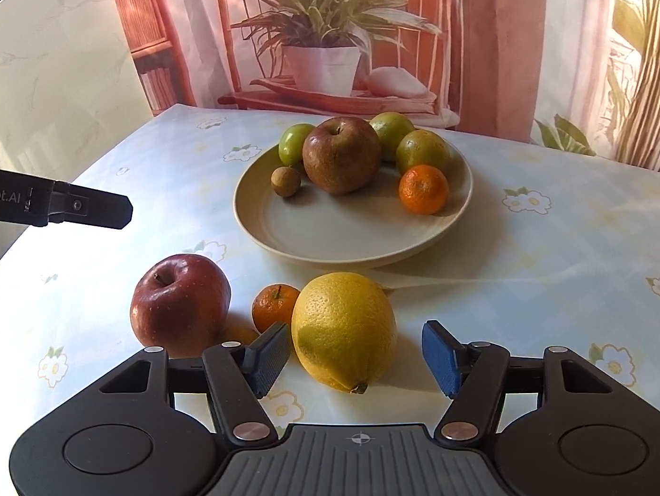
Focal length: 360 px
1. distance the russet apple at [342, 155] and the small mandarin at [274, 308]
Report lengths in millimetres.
It's about 126 millimetres.
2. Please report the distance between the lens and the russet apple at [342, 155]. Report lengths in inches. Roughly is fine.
Roughly 10 inches from the viewpoint.
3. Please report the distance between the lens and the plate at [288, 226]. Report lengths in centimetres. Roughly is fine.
It's 28 centimetres away.
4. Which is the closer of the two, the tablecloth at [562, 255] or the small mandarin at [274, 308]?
the small mandarin
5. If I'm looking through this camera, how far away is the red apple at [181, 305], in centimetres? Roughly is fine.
The depth is 17 centimetres.
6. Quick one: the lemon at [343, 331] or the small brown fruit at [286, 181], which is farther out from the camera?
I'd go with the small brown fruit.
